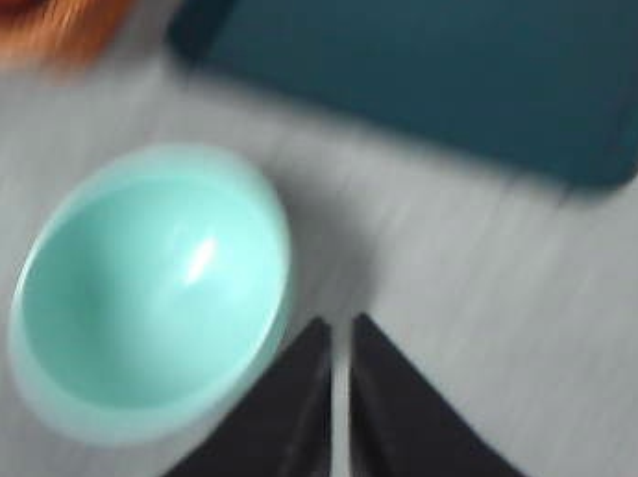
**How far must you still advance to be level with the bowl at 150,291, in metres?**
0.240 metres

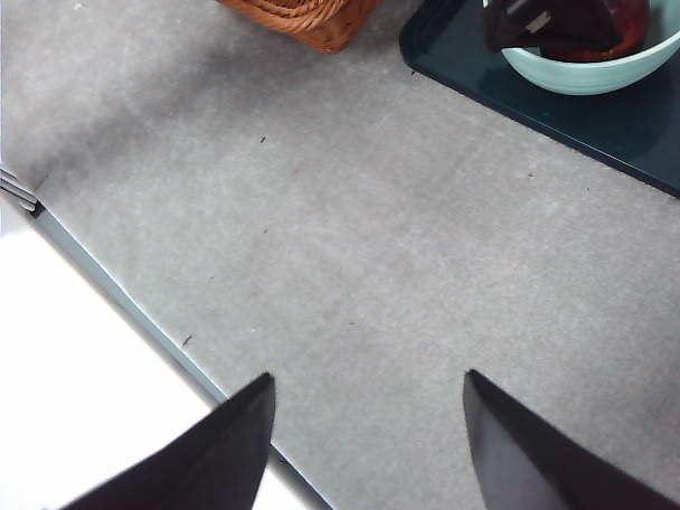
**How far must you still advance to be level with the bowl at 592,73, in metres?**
0.180 metres

